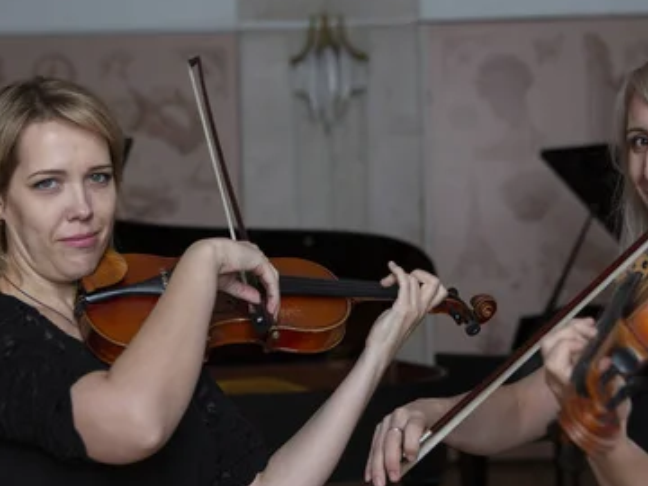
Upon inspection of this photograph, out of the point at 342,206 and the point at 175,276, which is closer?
the point at 175,276

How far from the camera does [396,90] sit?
26.5ft

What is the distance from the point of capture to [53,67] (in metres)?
8.14

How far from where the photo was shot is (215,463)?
2.20m

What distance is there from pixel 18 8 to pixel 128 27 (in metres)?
0.65

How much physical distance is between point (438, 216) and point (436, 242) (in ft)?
0.49

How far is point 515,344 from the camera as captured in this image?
641 cm

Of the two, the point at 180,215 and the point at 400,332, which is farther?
the point at 180,215

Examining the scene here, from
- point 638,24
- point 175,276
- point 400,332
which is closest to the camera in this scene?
point 175,276

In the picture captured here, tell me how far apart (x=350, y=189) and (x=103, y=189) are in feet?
19.9

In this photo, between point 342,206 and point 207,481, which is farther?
point 342,206

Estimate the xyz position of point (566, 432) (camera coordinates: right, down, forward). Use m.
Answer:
(0.27, 0.21, 1.52)

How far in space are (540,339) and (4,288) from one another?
0.83 meters

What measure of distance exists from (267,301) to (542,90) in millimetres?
6227

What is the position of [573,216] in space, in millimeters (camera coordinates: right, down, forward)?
(1467, -154, 8090)

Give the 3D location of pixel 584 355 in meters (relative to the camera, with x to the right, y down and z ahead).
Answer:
(0.28, 0.12, 1.48)

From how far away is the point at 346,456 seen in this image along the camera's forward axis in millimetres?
3882

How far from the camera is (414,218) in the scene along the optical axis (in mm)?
8092

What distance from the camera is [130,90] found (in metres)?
8.16

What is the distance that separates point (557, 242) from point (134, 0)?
285 cm

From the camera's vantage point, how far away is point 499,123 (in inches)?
318

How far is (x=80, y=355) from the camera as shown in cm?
204

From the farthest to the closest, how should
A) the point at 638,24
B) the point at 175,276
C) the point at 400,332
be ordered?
the point at 638,24, the point at 400,332, the point at 175,276
